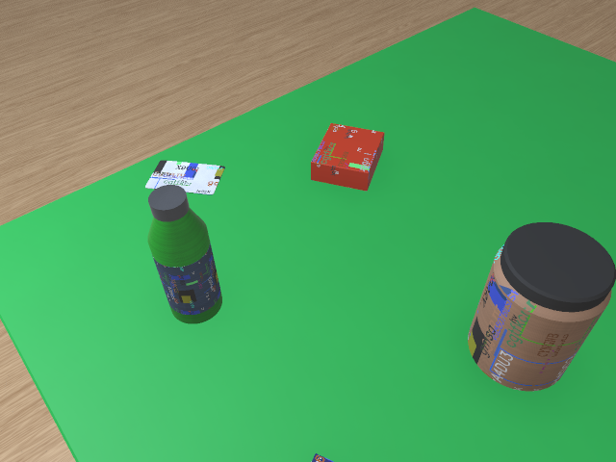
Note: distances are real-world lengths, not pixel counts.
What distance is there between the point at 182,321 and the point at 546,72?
658 mm

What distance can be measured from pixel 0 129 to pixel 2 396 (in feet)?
3.931

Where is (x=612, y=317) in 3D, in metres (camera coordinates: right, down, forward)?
(0.287, 0.081, 0.505)

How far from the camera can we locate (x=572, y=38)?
249.3 centimetres

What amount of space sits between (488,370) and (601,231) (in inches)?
9.46

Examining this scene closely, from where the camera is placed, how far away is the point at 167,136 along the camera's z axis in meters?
2.020

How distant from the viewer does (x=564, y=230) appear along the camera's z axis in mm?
409

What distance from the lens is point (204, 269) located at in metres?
0.466

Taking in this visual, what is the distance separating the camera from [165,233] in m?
0.431

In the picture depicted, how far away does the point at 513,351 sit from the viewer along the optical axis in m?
0.418

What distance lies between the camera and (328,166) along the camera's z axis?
2.051 feet

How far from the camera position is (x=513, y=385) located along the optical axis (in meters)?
0.446

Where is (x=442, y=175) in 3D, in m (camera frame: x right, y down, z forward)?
(0.163, -0.067, 0.652)

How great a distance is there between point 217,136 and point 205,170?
0.074m

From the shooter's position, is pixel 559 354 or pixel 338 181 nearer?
pixel 559 354

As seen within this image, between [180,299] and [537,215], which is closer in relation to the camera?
[180,299]

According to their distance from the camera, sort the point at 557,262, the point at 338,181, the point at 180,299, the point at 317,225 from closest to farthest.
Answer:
1. the point at 557,262
2. the point at 180,299
3. the point at 317,225
4. the point at 338,181
